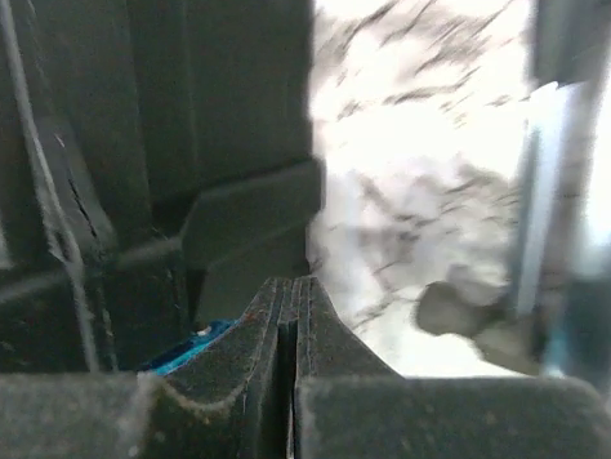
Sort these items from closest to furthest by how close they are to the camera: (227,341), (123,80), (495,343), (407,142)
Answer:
(227,341) → (123,80) → (495,343) → (407,142)

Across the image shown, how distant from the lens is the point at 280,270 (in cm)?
19.9

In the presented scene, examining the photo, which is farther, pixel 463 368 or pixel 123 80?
pixel 463 368

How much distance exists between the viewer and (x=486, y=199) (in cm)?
15.2

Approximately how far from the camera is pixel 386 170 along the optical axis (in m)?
0.176

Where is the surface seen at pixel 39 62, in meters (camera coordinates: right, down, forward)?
(-0.056, -0.035, 0.107)

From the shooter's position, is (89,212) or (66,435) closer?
(66,435)

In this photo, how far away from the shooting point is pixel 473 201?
0.511 feet

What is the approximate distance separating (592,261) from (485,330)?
3.9 centimetres

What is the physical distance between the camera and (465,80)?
14.6 cm

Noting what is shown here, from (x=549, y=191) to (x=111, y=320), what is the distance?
0.385 ft

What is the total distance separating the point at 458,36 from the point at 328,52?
1.99 inches

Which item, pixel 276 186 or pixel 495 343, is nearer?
pixel 495 343

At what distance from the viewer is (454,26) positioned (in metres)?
0.144

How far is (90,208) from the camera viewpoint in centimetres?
11.9

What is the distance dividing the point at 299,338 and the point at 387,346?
0.367ft

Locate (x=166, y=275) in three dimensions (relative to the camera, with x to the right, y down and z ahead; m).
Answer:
(-0.038, 0.012, 0.139)

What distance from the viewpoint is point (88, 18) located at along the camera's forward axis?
0.362 ft

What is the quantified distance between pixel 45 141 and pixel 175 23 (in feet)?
0.152

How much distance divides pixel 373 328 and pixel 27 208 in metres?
0.132

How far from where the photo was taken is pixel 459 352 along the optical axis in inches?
6.94

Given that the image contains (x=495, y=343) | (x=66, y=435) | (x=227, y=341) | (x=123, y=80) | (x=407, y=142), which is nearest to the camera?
(x=66, y=435)

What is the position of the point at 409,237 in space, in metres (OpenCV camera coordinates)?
(0.036, 0.003, 0.177)
